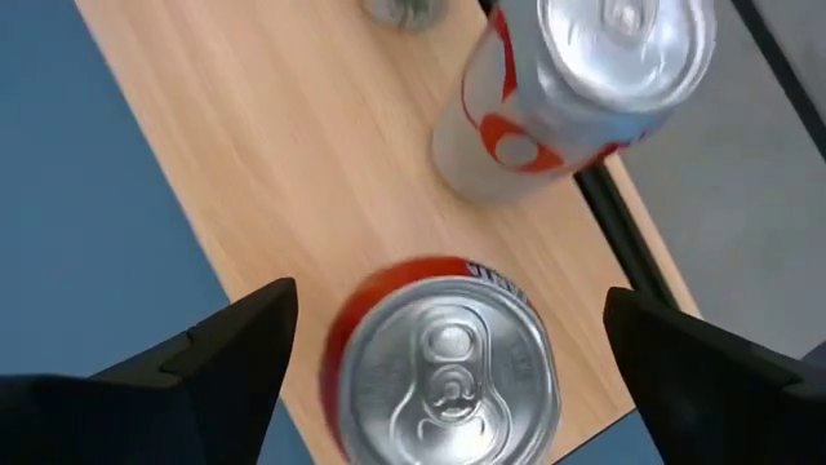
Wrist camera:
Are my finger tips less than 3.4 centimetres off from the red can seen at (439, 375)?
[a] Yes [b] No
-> a
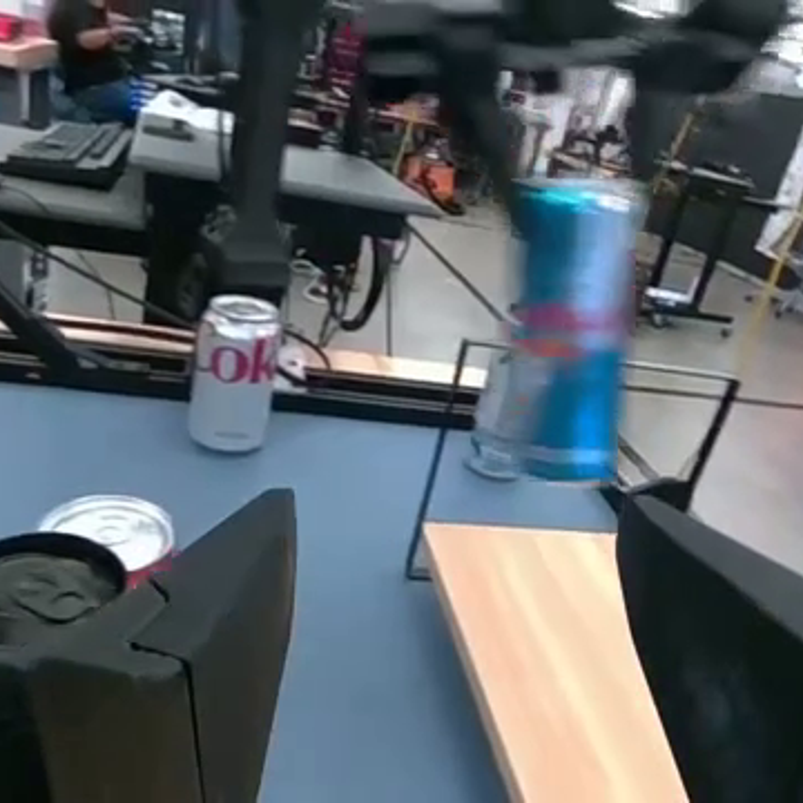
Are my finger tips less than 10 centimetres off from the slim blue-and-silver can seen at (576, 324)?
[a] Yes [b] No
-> b
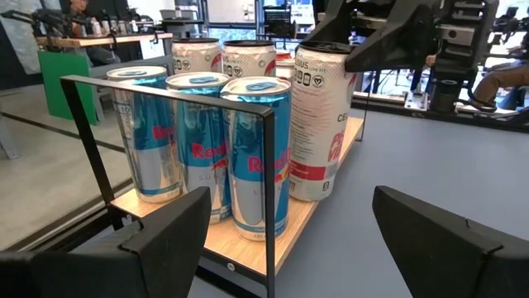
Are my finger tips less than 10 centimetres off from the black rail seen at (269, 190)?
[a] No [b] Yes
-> b
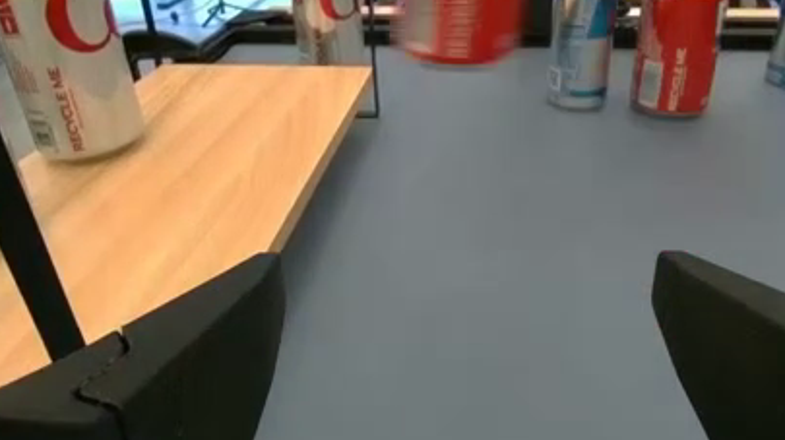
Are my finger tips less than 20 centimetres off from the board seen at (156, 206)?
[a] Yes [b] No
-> b
